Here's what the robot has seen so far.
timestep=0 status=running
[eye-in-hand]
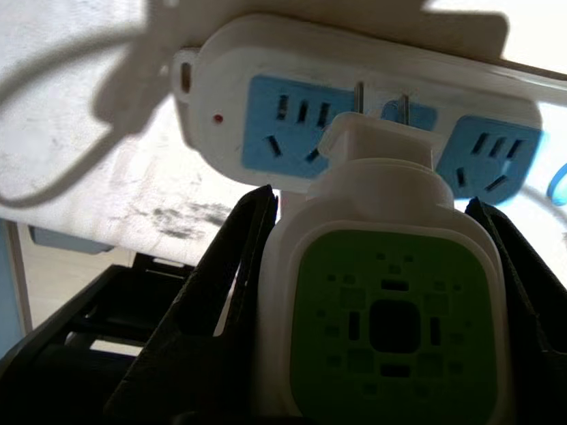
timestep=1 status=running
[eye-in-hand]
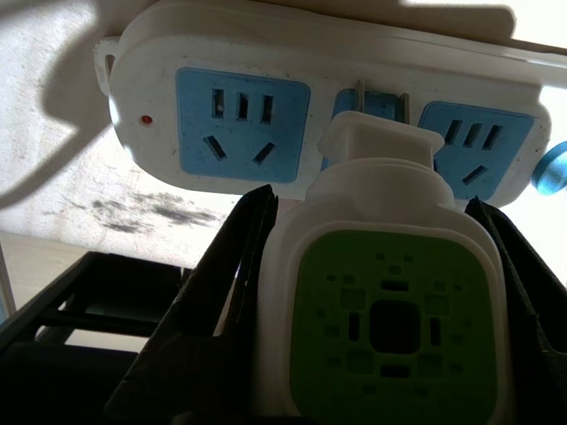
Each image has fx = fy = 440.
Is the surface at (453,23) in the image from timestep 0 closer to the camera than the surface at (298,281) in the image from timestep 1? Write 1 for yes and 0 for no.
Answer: 0
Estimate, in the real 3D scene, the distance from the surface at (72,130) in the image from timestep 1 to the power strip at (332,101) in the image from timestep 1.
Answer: 9.5 centimetres
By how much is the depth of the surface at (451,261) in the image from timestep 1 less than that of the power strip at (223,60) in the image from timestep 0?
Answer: 5.9 centimetres
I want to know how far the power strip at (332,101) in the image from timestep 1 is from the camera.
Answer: 12.2 centimetres
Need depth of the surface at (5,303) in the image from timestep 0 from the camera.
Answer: 132.8 centimetres
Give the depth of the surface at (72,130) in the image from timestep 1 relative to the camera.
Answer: 16.2 centimetres
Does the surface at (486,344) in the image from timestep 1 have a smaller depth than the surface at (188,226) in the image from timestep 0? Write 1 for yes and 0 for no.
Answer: 1
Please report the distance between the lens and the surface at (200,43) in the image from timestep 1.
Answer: 11.8 centimetres
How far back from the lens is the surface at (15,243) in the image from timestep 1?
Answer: 132.5 centimetres
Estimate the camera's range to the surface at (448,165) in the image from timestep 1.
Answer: 13.7 centimetres
